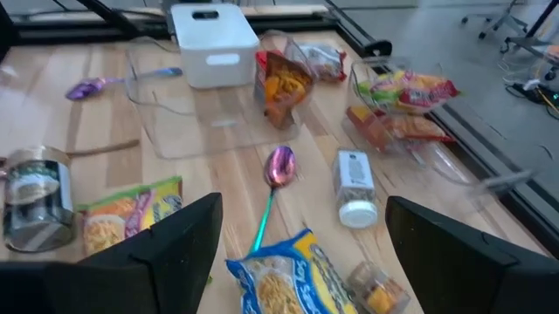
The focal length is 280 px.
Prompt: If the gripper's lateral error is its position minus the jar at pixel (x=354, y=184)'s, with leftward positive in the camera view, is that error positive or negative?
Response: positive

Prompt: Suppose the image is rotated 180 degrees. Which of the jar or the blue-and-yellow ramen packet at pixel (x=290, y=282) would end up nearer the top edge?
Response: the blue-and-yellow ramen packet

